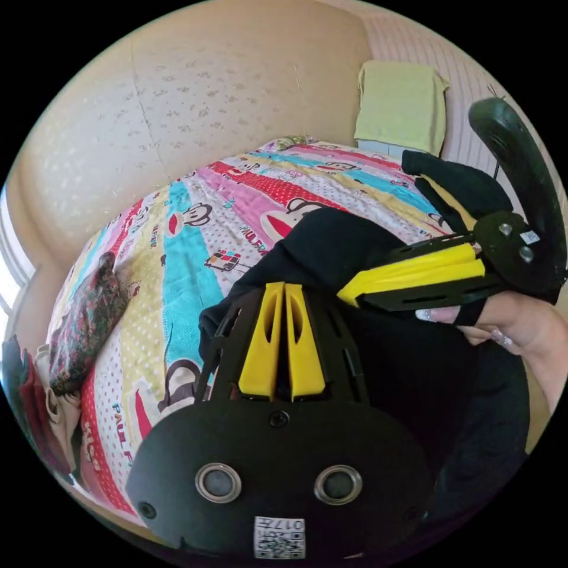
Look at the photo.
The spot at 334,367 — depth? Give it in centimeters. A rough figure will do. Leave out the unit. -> 7
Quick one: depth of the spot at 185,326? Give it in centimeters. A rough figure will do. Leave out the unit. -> 23
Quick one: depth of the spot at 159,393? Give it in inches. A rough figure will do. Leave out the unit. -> 6
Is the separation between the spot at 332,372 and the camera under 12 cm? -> yes
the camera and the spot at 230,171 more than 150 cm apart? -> no
